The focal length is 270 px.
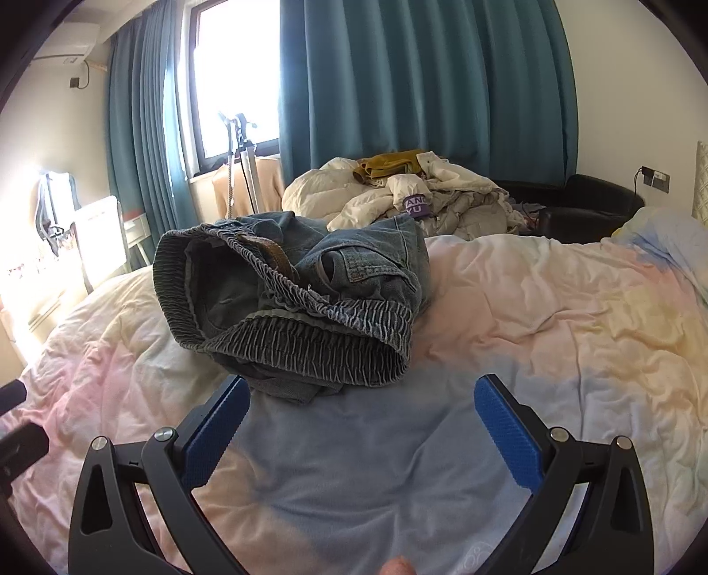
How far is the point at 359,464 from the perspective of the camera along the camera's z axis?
0.581 feet

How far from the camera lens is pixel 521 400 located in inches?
8.17

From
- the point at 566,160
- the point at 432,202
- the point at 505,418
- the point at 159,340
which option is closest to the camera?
the point at 505,418

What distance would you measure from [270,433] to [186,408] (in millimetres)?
104

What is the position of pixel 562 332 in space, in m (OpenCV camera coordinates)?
(0.254, 0.045, 0.269)

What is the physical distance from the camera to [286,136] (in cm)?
114.9

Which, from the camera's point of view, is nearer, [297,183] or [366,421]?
[366,421]

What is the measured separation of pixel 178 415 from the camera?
213 millimetres

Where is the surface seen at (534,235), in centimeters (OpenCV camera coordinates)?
(72.1, -25.5, 93.2)

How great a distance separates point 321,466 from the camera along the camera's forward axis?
176 millimetres

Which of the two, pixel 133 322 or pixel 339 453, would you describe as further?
pixel 133 322

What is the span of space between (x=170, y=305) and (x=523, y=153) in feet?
5.528

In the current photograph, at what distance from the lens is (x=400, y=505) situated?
0.144 metres

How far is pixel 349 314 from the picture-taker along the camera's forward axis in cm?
20.3

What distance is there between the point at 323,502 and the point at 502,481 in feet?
0.425

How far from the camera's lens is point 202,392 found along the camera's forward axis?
242 millimetres

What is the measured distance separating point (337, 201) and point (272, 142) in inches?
28.17

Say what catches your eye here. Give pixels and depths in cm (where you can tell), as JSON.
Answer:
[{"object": "black armchair", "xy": [589, 203]}, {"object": "bed before teal curtains", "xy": [421, 79], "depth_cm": 100.3}]
